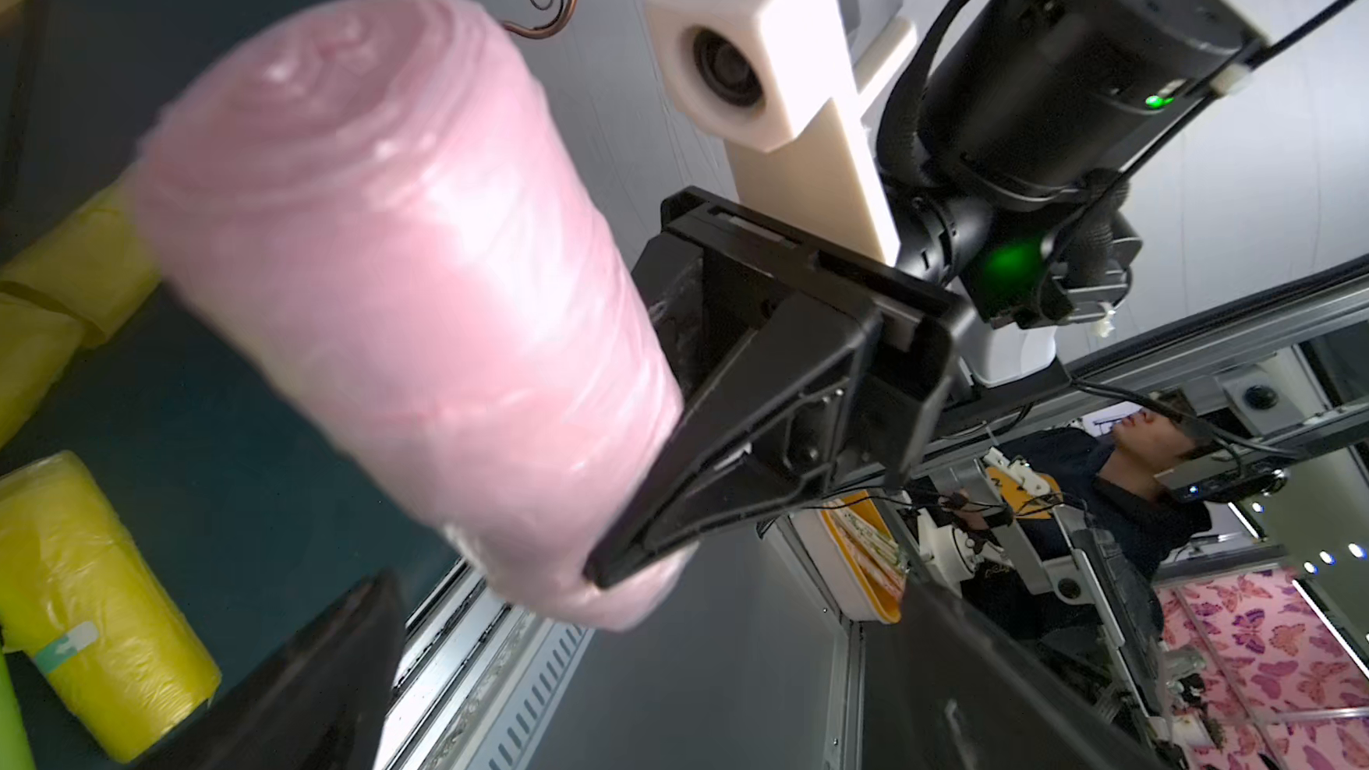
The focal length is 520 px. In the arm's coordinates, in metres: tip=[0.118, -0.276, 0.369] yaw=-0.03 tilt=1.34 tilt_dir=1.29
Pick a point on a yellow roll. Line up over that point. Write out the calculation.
Yellow roll: pixel (44, 546)
Where the gripper would land: (165, 765)
Gap right in the picture ≈ -0.096 m
Gap up in the picture ≈ 0.068 m
Picture right, in the arm's axes = (cos(yaw), sin(yaw)) = (cos(-0.03), sin(-0.03)) = (1.000, -0.030)
Picture up, in the arm's axes = (-sin(yaw), cos(yaw)) = (0.030, 1.000)
Move = gap right × picture right + gap up × picture up = -0.096 × (1.000, -0.030) + 0.068 × (0.030, 1.000) = (-0.094, 0.071) m
Goal = tip + move = (0.118, -0.276) + (-0.094, 0.071) = (0.024, -0.205) m
Distance to move = √((-0.094)² + 0.071²) = 0.118 m
Lined up to begin with (within 0.02 m)? 0.118 ≥ 0.02, so no
